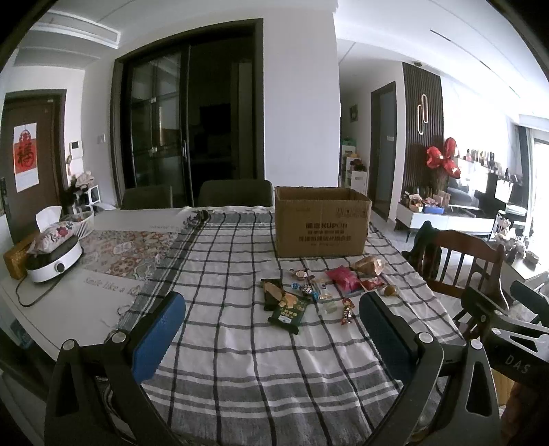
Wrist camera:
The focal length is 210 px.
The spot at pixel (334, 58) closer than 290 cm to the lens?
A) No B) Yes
B)
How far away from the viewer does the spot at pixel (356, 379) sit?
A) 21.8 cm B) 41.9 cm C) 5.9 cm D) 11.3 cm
A)
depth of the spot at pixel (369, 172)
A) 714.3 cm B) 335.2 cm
B)
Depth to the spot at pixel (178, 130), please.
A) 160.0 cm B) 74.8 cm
A)
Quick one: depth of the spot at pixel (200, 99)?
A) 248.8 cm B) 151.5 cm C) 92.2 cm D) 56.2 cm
B)
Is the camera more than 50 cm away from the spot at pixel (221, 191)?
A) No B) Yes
B)
